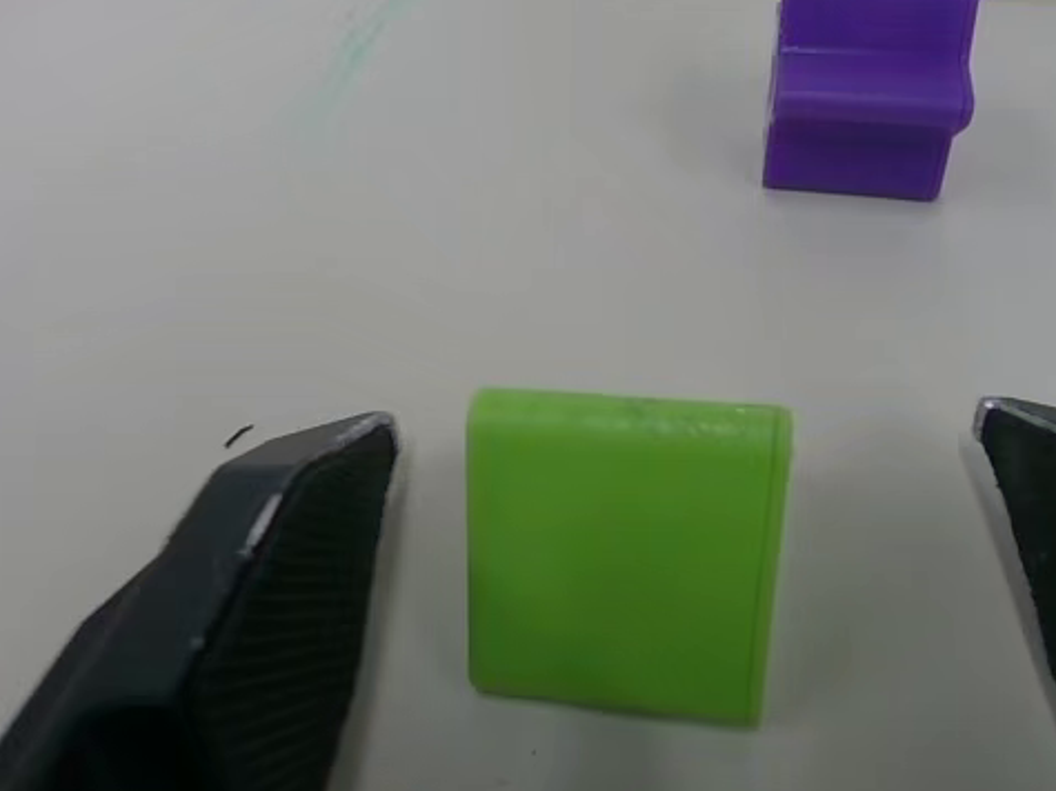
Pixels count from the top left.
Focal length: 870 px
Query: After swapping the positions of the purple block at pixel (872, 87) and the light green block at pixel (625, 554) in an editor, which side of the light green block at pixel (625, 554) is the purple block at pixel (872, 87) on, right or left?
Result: left
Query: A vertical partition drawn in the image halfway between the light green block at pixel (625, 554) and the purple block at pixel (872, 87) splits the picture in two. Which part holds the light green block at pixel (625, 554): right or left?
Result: left
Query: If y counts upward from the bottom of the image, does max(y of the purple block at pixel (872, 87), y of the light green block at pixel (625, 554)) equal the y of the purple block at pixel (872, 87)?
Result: yes
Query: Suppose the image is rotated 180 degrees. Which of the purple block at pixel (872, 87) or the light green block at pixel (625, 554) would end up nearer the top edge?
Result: the light green block
